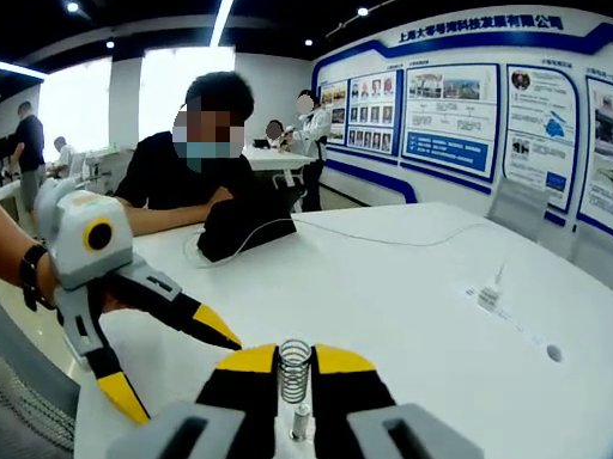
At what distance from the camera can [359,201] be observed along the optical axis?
3568 millimetres

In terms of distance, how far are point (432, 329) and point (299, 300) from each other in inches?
7.76

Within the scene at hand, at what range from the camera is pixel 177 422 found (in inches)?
1.69

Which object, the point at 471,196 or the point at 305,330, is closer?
the point at 305,330

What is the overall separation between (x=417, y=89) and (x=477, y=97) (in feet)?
2.509

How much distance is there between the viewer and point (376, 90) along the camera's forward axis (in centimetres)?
280.3

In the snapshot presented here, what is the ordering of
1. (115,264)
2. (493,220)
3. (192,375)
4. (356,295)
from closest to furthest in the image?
(115,264), (192,375), (356,295), (493,220)

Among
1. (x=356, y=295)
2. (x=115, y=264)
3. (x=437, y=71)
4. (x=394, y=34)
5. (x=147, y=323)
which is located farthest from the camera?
(x=394, y=34)

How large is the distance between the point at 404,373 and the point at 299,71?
512.4 centimetres

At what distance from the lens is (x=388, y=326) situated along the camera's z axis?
0.308 m

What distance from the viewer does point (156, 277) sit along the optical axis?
0.190 meters

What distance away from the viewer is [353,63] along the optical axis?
309.4 cm

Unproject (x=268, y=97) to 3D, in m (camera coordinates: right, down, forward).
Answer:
(-0.677, -2.440, 4.153)

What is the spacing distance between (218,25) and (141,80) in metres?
1.705

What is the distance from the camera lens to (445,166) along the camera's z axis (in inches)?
83.75

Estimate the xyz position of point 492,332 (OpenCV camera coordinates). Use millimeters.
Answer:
(280, 154, 277)

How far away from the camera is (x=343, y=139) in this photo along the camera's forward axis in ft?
12.191

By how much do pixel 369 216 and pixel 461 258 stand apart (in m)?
0.309

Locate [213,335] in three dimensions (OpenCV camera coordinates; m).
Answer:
(-0.074, 0.085, 0.180)

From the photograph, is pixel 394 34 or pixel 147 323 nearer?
pixel 147 323

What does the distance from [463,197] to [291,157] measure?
162.6 centimetres

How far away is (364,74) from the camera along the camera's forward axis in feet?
9.656

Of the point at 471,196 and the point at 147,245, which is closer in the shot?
the point at 147,245
